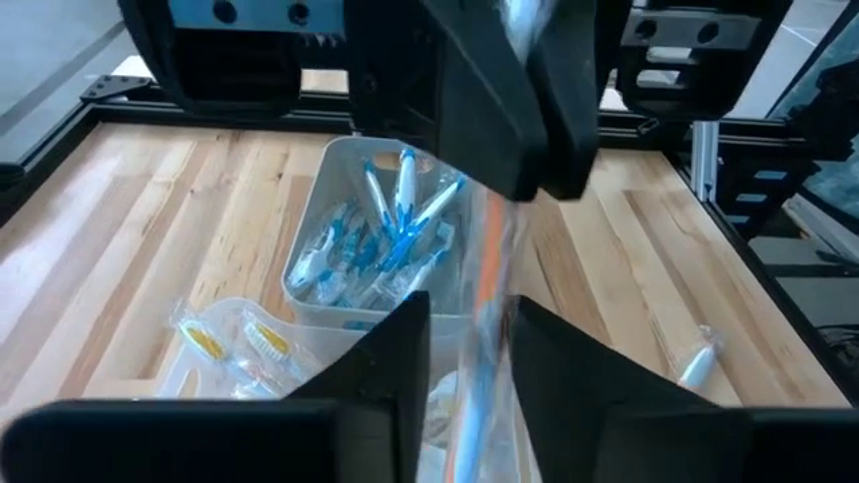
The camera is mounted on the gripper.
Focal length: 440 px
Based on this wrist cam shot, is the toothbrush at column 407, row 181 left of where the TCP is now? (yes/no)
yes
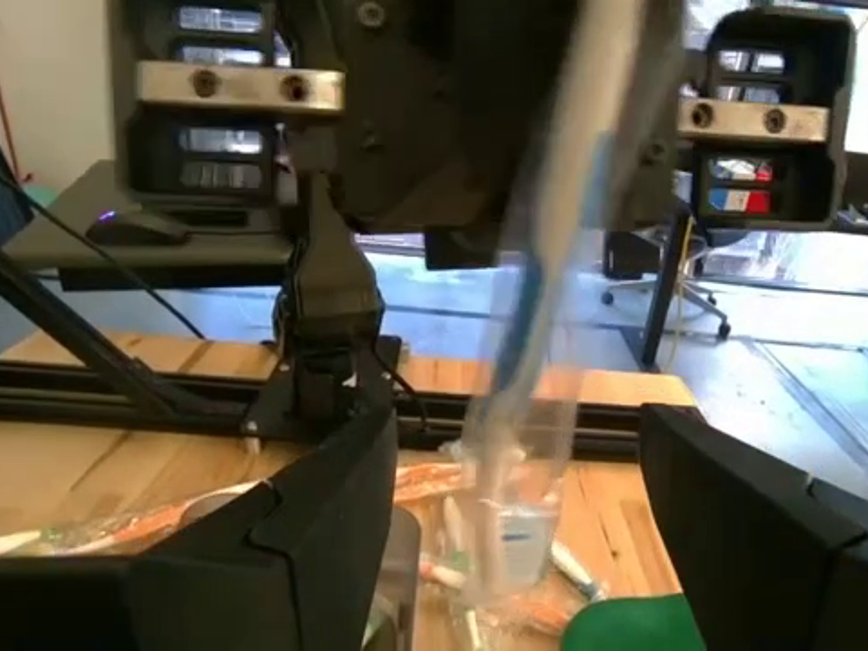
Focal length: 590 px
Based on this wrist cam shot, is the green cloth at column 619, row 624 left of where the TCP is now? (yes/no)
no
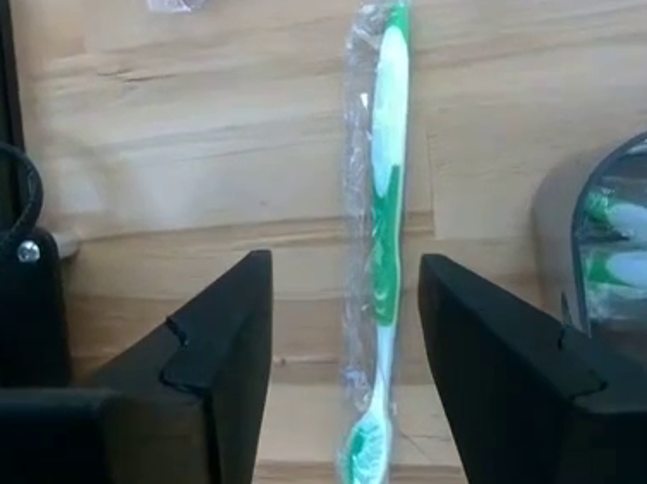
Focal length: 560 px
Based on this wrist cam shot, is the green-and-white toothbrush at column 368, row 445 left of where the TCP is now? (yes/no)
no
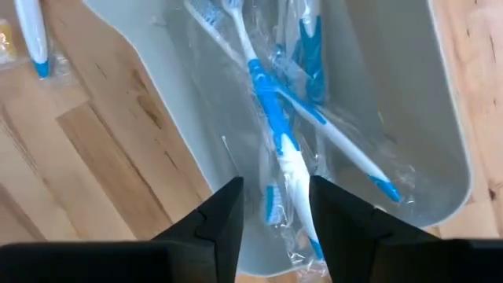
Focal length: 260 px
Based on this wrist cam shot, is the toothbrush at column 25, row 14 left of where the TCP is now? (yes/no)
yes
